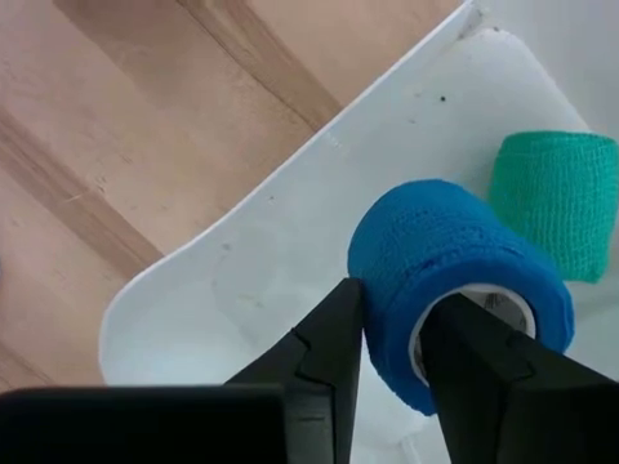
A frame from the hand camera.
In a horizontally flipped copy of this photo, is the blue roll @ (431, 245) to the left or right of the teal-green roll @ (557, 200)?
Right

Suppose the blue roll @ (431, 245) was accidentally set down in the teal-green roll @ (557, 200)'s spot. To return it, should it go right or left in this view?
Left

